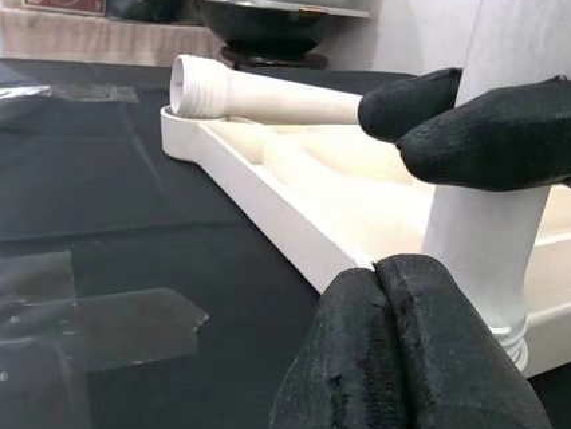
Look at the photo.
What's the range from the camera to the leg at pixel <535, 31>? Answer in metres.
I'd estimate 0.145m.
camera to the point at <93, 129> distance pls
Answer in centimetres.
The camera is 51.3cm from the point at <93, 129>.
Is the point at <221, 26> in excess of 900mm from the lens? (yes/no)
Yes.
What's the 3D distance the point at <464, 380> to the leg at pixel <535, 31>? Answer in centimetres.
Close to 12.1cm.
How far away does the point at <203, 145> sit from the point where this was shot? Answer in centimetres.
It's about 43.8cm away.
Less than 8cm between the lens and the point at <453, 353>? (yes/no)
Yes.
